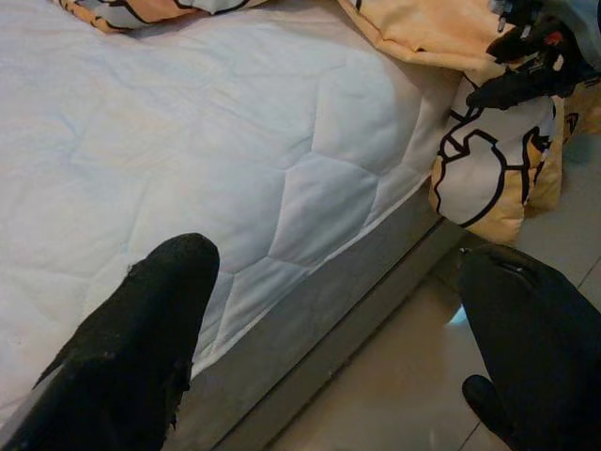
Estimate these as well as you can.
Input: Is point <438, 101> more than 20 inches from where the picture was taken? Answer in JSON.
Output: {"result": false}
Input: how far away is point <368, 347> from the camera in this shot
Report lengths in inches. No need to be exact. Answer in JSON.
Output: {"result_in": 33}
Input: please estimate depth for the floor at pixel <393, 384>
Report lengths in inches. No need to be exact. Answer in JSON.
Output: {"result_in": 32}
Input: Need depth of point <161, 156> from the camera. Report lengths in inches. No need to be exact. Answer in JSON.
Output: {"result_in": 14}
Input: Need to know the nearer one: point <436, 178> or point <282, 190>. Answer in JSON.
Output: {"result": "point <282, 190>"}
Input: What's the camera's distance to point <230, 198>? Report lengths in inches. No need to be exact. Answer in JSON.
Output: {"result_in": 13}
